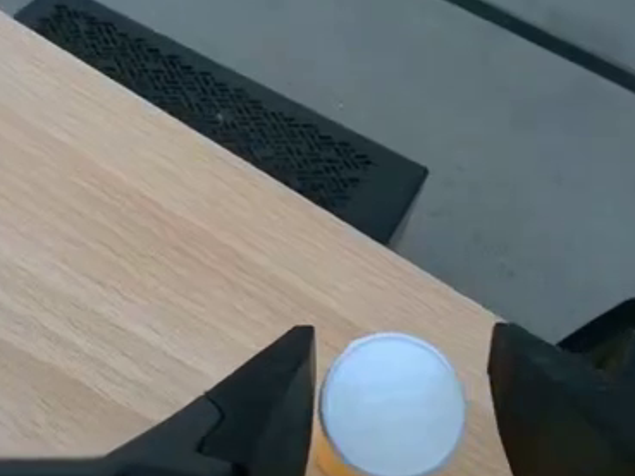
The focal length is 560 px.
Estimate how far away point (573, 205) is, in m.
1.40
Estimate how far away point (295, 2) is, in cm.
164.0
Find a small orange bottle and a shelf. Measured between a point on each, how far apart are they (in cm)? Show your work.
Small orange bottle: at (391, 408), depth ≈ 9.8 cm
Shelf: at (0, 251), depth ≈ 16.7 cm
Offset in the image plane ≈ 11.6 cm
Depth offset = 16.7 − 9.8 = 6.9 cm
Total distance = √(offset in the image plane² + depth offset²) = √(11.6² + 6.9²) = 13.5 cm
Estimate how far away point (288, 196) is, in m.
0.19
